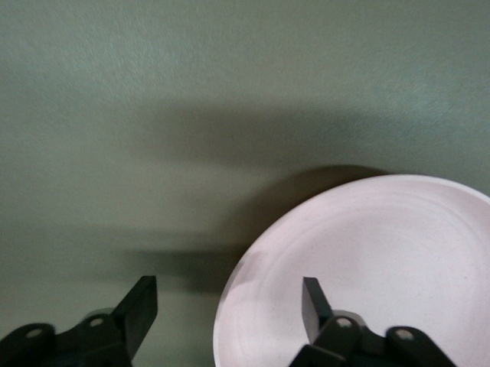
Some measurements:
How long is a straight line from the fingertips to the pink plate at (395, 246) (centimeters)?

roughly 10.1cm

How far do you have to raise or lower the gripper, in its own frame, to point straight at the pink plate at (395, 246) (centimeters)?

up: 2.6cm

